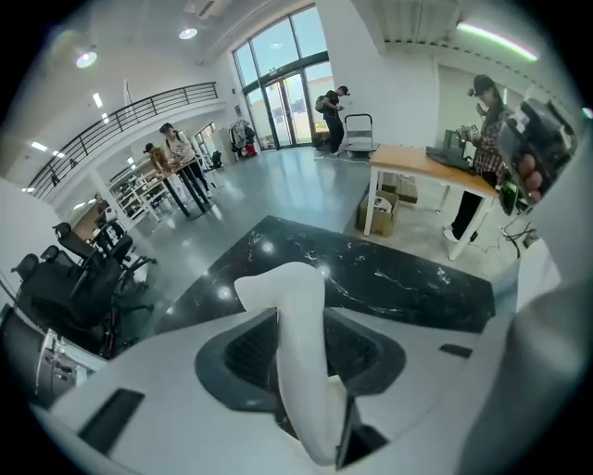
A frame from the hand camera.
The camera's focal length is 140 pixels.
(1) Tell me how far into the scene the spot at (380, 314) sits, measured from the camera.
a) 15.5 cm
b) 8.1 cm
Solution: a
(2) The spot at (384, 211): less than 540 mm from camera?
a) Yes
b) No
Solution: b
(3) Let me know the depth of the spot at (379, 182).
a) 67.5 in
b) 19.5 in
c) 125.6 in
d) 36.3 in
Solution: a
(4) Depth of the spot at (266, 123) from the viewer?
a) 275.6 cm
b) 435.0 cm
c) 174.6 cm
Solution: b
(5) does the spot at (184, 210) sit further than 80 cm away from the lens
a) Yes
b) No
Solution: a
